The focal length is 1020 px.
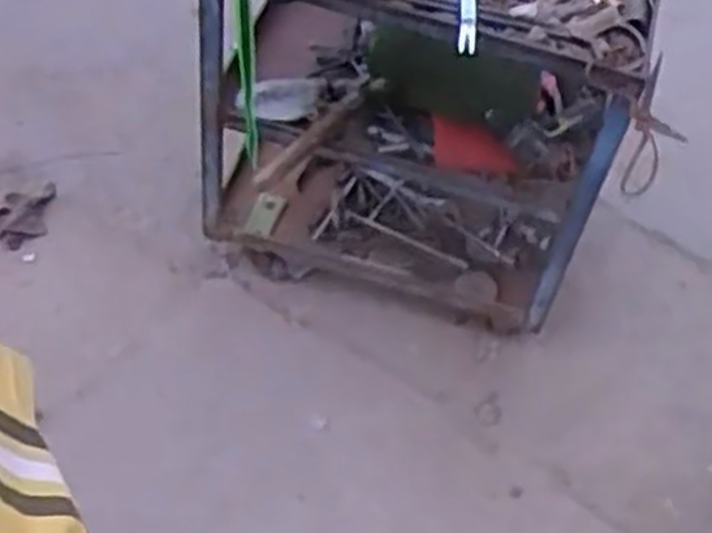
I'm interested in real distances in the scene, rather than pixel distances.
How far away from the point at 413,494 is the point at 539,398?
0.932ft

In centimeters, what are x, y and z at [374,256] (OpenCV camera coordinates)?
(3.6, -1.9, 181.9)

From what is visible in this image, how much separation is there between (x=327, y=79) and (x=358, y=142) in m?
0.137

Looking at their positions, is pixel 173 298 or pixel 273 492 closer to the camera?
pixel 273 492

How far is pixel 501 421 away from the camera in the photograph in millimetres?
1730

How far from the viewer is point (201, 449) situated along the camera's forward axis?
1.684m

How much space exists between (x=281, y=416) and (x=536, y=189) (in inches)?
22.06

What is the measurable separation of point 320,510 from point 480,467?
268 mm

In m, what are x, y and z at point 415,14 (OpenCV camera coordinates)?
(0.081, -0.339, 1.348)

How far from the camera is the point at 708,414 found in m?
1.765

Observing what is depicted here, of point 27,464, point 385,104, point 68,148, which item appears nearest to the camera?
point 27,464

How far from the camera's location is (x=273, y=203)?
184.8cm

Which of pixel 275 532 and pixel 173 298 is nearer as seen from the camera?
pixel 275 532

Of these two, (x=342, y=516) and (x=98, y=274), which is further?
(x=98, y=274)

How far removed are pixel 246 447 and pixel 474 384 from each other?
0.393 m

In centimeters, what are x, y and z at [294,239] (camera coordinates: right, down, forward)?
(-10.4, -5.0, 182.2)

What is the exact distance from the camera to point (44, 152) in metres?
1.958

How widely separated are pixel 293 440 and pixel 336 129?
508 mm

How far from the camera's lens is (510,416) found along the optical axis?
173.9 centimetres

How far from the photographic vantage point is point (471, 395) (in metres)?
1.746

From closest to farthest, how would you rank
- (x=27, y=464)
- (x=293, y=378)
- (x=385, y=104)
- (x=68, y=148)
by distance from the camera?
(x=27, y=464) < (x=385, y=104) < (x=293, y=378) < (x=68, y=148)

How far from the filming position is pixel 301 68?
174.7cm

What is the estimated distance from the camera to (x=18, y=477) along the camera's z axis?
1.267 feet
